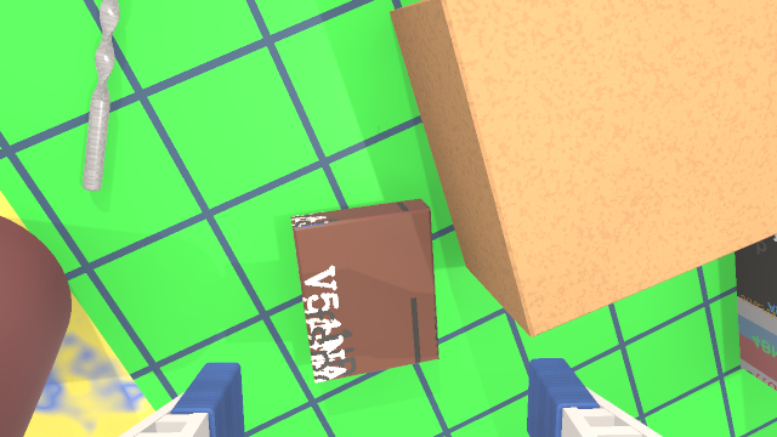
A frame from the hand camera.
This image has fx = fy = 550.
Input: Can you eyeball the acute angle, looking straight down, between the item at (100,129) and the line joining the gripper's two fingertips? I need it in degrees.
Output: about 76°
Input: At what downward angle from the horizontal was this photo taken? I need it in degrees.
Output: about 69°
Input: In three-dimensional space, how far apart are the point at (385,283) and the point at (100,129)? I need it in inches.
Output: about 3 inches
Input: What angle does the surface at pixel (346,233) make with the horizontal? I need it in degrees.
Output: about 0°
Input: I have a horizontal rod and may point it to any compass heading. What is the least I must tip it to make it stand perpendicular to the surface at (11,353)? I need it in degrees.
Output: about 5°
